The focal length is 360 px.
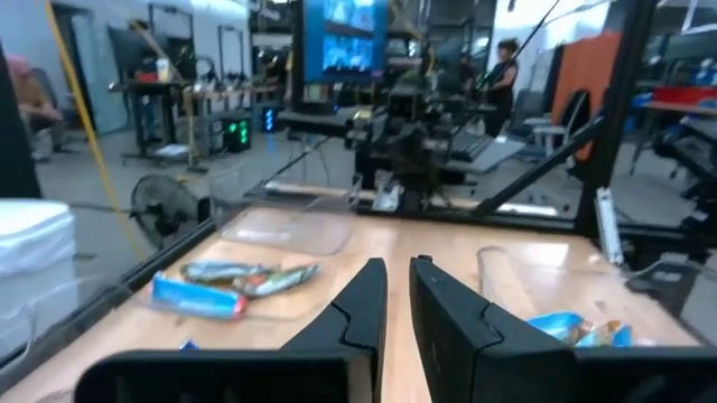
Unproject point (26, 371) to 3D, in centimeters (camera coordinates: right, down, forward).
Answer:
(-32.7, 16.2, 35.1)

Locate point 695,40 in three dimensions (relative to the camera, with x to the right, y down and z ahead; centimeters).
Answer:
(360.8, -177.5, 389.1)

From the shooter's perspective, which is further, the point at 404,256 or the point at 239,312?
the point at 404,256

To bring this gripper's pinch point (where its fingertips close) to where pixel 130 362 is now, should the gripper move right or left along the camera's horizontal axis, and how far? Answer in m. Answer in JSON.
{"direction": "left", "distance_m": 0.032}

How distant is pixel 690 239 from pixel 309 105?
1.09 metres

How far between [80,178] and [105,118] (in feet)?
3.20

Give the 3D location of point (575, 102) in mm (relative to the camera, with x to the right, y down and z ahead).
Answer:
(1819, -872, 3060)

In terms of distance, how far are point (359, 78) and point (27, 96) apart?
3835 mm

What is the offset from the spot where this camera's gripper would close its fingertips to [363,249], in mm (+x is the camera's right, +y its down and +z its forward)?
(-6, 60, 543)

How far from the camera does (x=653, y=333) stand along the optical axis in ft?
1.53

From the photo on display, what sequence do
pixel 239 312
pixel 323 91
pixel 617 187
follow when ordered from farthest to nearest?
pixel 617 187
pixel 323 91
pixel 239 312

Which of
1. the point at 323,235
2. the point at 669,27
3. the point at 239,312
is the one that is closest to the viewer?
the point at 239,312

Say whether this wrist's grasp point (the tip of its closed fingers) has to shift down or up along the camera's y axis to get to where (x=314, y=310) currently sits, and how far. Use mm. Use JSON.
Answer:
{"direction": "down", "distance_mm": 120}

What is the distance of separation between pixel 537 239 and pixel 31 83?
15.436 ft

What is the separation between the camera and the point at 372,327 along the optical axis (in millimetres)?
64

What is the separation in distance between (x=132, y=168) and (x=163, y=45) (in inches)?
53.15

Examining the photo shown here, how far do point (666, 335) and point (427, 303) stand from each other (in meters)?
0.55

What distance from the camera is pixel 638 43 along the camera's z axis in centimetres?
63.5

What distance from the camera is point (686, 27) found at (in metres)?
4.00

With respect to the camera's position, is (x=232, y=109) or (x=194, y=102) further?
(x=232, y=109)

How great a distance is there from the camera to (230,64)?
14.950 ft

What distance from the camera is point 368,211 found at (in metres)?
0.81

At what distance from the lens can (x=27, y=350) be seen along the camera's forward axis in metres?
0.36

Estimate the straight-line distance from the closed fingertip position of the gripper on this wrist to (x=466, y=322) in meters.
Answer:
0.05

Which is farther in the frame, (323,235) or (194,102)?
(194,102)

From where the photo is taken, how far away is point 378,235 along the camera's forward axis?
70.9 cm

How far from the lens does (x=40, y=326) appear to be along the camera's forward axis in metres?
0.38
